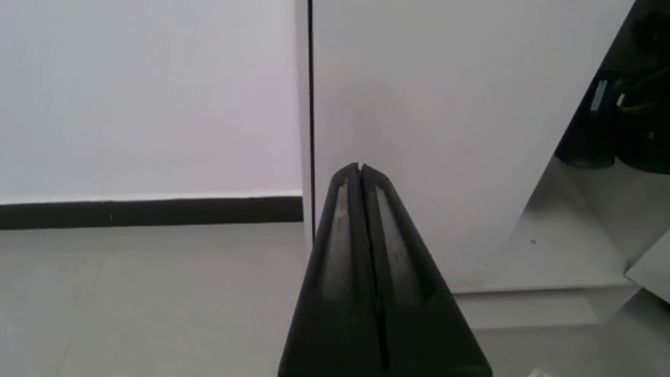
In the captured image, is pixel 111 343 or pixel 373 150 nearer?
pixel 373 150

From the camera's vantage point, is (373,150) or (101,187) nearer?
(373,150)

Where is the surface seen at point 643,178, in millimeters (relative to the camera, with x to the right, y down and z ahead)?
(420, -13, 547)

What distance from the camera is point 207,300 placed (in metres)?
0.650

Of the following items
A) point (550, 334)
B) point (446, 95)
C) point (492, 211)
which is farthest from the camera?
point (550, 334)

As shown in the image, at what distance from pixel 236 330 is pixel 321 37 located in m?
0.496

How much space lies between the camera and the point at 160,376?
22.64 inches

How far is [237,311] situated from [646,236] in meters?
0.611

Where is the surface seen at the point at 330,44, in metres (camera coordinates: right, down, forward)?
(-0.004, -0.103, 0.288)

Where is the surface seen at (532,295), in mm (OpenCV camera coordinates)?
(339, 184, 683)

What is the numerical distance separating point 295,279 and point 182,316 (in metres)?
0.191

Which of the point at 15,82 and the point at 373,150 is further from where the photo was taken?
the point at 15,82

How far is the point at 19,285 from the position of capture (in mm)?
653

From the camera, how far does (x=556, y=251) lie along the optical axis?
0.600 m

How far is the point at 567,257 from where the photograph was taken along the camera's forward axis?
0.595 meters

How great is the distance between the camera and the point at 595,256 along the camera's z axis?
0.597 meters

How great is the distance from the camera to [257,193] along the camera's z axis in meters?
0.704

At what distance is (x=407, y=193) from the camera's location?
1.312 ft

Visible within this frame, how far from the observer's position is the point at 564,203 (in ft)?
2.136

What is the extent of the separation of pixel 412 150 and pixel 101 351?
563mm

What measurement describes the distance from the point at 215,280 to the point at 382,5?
54.2 cm

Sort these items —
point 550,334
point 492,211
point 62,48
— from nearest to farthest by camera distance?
point 492,211 → point 62,48 → point 550,334

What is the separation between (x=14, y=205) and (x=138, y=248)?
0.223 meters
